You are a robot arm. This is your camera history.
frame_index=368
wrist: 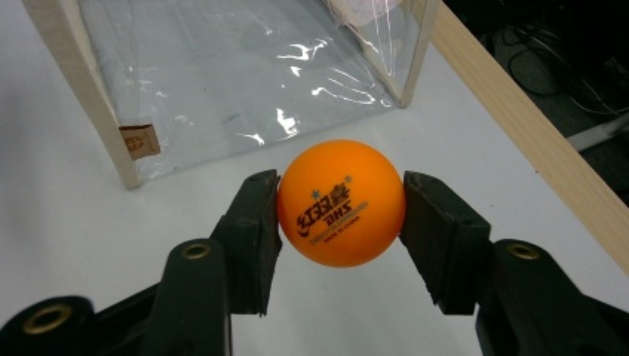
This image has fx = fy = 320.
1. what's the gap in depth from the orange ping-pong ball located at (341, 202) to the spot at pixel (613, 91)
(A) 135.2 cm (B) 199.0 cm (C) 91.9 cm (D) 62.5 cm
(A)
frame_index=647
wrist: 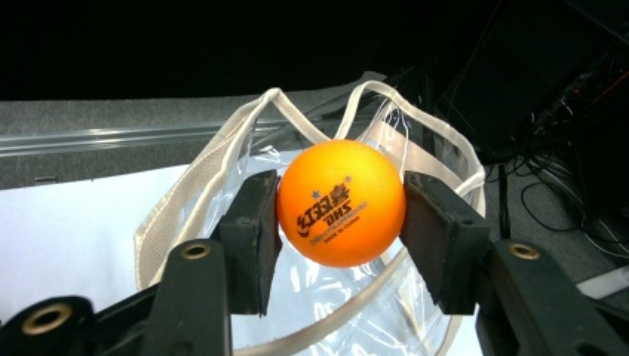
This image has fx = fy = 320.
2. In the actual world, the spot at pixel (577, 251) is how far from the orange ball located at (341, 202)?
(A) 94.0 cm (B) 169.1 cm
(B)
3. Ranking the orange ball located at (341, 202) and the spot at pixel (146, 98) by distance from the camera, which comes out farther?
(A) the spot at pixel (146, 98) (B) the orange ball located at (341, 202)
(A)
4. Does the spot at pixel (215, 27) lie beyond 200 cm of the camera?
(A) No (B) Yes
(A)
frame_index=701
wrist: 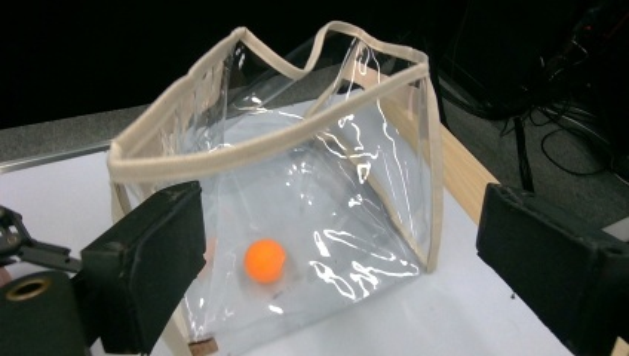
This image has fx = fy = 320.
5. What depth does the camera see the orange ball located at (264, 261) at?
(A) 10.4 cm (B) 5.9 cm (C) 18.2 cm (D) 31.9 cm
(D)
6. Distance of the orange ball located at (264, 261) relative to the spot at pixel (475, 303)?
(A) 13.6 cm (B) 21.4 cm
(B)
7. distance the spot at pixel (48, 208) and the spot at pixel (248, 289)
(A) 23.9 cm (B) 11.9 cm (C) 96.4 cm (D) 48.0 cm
(A)
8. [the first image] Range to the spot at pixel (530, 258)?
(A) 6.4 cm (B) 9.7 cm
(A)
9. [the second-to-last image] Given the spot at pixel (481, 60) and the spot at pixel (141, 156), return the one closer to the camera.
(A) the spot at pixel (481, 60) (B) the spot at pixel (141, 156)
(B)
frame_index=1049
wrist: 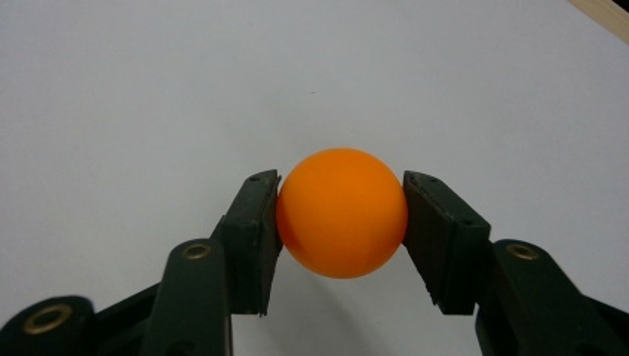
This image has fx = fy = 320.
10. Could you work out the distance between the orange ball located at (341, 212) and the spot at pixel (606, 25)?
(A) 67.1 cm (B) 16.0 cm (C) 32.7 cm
(C)
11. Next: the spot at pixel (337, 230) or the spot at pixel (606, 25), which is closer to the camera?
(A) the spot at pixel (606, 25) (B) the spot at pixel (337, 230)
(B)
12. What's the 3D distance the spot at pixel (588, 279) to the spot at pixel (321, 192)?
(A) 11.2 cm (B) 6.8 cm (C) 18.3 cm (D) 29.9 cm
(C)
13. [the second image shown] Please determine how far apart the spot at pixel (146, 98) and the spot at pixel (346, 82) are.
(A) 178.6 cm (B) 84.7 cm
(B)
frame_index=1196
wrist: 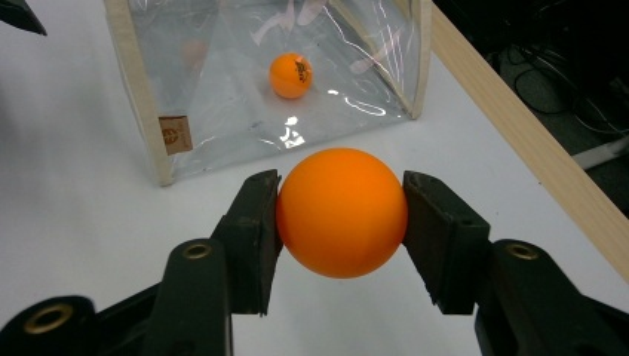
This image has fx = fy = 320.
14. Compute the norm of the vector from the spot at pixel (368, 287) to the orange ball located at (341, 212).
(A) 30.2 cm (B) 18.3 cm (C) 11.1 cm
(B)
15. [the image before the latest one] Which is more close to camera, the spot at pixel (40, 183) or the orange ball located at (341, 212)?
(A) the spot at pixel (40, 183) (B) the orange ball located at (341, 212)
(B)
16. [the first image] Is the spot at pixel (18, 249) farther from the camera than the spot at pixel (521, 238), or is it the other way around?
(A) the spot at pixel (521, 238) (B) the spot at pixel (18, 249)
(A)
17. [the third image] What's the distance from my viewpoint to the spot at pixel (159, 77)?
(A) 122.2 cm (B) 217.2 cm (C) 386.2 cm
(A)
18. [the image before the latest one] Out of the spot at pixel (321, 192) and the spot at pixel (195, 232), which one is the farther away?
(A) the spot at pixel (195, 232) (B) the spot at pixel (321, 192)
(A)
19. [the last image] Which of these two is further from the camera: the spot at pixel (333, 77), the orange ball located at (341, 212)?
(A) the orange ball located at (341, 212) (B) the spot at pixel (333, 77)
(B)
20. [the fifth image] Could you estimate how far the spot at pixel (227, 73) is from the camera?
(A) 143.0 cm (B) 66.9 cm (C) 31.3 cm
(C)
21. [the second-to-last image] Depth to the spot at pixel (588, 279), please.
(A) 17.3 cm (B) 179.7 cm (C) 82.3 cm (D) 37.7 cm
(A)
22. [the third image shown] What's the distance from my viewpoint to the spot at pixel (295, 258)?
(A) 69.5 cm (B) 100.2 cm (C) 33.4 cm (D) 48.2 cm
(C)
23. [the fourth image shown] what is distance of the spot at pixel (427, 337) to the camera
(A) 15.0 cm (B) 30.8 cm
(A)
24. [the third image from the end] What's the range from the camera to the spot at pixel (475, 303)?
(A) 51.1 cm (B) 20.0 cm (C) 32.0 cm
(C)
